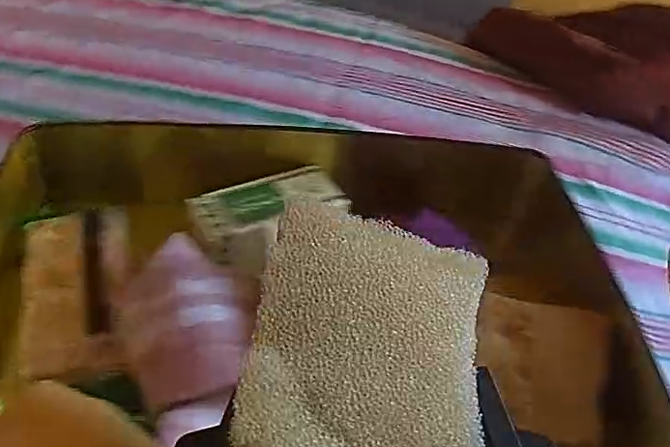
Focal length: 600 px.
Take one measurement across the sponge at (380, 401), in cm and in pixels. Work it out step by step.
Real size ≈ 4.1 cm
Edges: (235, 401), (477, 401)
Size in pixels = 477 - 235 = 242 px
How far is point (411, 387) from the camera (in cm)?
9.9
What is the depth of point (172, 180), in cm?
28.5
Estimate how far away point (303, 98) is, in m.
0.39
